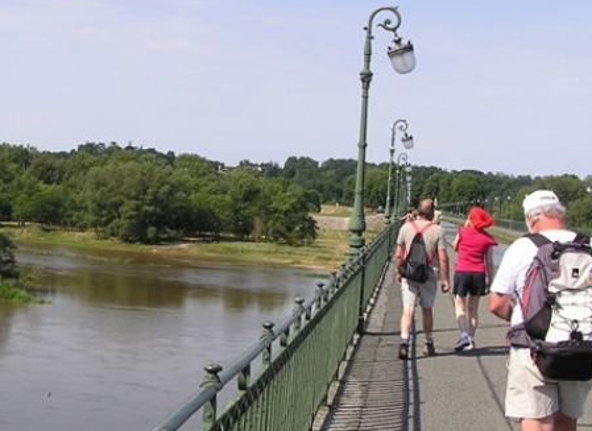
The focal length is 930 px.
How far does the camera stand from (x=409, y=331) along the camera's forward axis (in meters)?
10.2

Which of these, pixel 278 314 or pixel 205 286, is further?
pixel 205 286

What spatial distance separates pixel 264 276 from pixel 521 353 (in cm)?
7070

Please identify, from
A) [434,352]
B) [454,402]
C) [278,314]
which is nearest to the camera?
[454,402]

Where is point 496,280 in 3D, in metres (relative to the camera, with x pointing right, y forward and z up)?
(0.99, 4.58, -0.32)

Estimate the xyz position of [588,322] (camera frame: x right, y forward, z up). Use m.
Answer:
(1.35, 4.28, -0.49)

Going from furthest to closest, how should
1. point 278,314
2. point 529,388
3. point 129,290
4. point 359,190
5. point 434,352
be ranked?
point 129,290 → point 278,314 → point 359,190 → point 434,352 → point 529,388

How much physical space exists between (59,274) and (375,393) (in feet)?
193

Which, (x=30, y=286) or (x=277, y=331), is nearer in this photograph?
(x=277, y=331)

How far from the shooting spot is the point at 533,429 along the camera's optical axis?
14.8 feet

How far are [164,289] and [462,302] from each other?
4992 cm

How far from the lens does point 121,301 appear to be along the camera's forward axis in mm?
51855

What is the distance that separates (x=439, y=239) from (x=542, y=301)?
6091 mm

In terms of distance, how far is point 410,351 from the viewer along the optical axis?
1094cm

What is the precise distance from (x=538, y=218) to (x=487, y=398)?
3980 mm

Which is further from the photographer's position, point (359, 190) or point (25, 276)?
point (25, 276)

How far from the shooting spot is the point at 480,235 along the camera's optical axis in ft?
35.1

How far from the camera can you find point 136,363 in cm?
3277

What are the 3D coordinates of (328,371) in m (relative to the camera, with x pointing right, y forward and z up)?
(0.29, 8.17, -1.37)

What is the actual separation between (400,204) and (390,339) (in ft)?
123

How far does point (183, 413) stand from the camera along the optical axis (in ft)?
9.11

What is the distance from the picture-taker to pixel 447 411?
771 centimetres

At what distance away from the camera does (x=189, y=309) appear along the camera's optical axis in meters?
49.7
